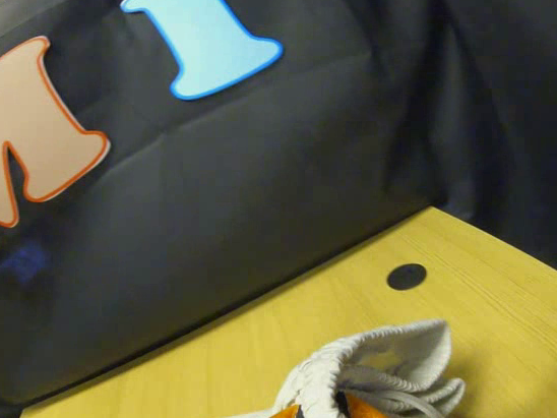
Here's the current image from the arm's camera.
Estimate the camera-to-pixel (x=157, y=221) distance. Looks like 47.5 cm.
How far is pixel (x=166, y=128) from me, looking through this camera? About 45.5 cm.
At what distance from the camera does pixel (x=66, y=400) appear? It's 48.2 cm away.
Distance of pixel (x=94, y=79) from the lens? Its depth is about 40.9 cm.
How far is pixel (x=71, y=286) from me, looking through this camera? I'd say 46.0 cm.
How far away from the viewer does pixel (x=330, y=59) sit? It's 46.4 cm away.
